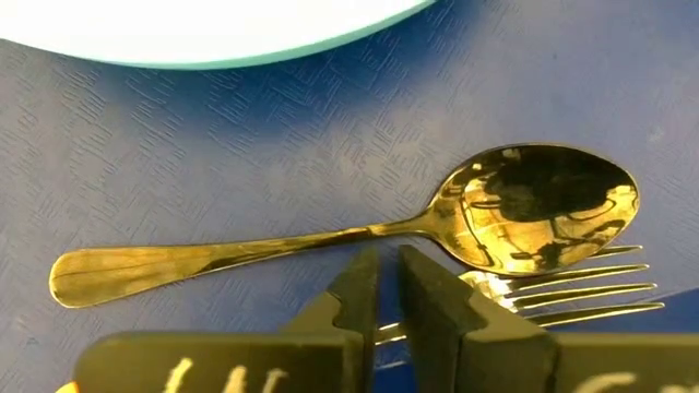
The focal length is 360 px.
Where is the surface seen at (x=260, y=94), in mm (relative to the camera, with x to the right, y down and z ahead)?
(-29, -33, 111)

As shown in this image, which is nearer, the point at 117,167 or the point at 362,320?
the point at 362,320

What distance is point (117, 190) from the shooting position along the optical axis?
0.111m

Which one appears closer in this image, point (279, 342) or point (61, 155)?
point (279, 342)

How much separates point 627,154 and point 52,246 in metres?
0.185

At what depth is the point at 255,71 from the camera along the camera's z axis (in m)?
0.111

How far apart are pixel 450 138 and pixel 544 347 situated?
8.3 centimetres

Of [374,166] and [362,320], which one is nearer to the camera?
[362,320]

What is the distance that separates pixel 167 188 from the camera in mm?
112

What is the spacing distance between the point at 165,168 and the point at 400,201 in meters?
0.075

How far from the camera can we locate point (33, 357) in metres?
0.109

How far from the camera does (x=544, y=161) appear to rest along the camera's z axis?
107mm

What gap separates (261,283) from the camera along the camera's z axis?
0.109 meters

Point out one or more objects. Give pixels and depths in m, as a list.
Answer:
- spoon (324, 239): 0.107 m

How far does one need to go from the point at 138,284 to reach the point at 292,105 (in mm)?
73

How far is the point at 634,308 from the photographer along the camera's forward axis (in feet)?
0.338

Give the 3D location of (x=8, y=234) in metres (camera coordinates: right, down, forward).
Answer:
(-0.110, 0.011, 0.111)

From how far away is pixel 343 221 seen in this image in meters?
0.110
